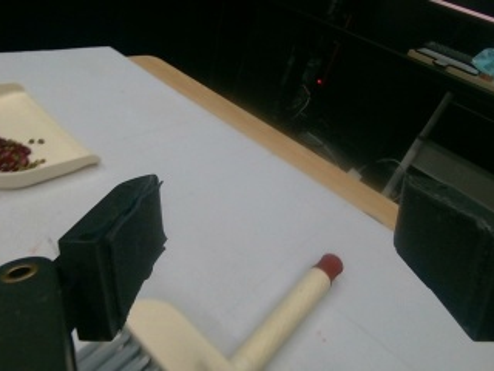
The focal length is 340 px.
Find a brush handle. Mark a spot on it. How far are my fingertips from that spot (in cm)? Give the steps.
Where the fingertips would meet: pixel (279, 204), depth ≈ 11.2 cm
Brush handle: pixel (257, 351), depth ≈ 22.1 cm
Forward = object depth − fingertip depth = 22.1 − 11.2 = 10.9 cm
Right of the fingertips ≈ -0.6 cm
Down from the fingertips ≈ 10.3 cm
Straight-line distance = √(forward² + right² + down²) = √(10.9² + (-0.6)² + 10.3²) = 15.0 cm
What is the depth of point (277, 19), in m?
1.387
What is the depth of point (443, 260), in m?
0.078
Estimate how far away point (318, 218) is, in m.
0.376
